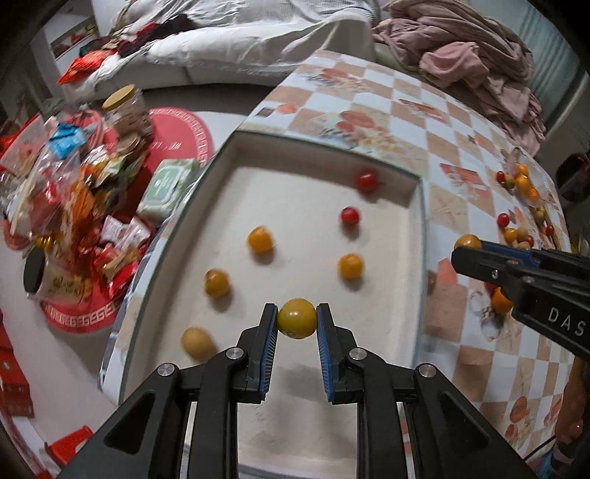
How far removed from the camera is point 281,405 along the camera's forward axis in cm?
14.9

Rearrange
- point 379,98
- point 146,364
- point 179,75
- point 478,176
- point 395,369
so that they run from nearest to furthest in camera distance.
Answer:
point 395,369
point 146,364
point 478,176
point 379,98
point 179,75

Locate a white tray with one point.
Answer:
(317, 142)

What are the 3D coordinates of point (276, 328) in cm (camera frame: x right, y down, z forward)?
(-1.0, 3.8, 11.0)

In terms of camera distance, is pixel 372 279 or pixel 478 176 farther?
pixel 478 176

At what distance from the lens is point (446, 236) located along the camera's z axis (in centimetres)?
22.3

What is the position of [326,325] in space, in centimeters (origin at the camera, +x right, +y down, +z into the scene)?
(1.3, 3.3, 9.5)

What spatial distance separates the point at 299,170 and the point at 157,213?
298mm

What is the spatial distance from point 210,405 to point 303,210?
0.190 m

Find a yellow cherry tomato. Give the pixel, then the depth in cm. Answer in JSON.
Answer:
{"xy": [297, 320], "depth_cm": 10.9}

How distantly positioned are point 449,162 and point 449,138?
7.8 centimetres

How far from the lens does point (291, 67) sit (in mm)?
788

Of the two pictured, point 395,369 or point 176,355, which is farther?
point 176,355

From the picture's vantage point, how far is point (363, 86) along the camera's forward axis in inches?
13.26

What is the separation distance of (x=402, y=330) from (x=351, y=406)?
0.078 m

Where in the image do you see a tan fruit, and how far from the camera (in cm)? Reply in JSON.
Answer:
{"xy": [197, 343], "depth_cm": 14.3}

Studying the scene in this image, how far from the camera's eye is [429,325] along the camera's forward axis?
7.29 inches

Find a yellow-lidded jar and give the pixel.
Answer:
(125, 107)

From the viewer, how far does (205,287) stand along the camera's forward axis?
16.4 cm

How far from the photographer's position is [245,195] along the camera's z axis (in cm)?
22.1

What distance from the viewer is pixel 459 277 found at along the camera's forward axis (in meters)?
0.205
